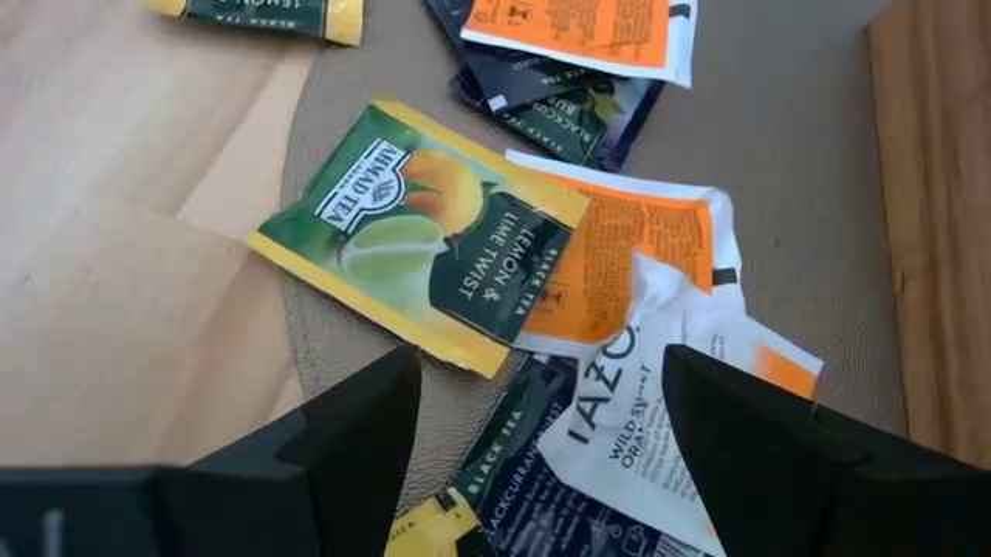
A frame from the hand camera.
Q1. Does the gripper undershoot the green-and-yellow lemon lime packet at (421,232) with its fingertips when it advances 0.066 meters in its pointing direction?
A1. No

Q2. To reach the orange packet at (615,232), which way would the green-and-yellow lemon lime packet at (421,232) need to slide across the image, right or left?
A2. Right

Q3. Which vertical direction, in this photo, should the gripper move to close the distance between itself and the orange packet at (615,232)?
A3. Up

Q4. For the gripper to move toward the green-and-yellow lemon lime packet at (421,232), is the correct image-space direction up or down?
A4. Up

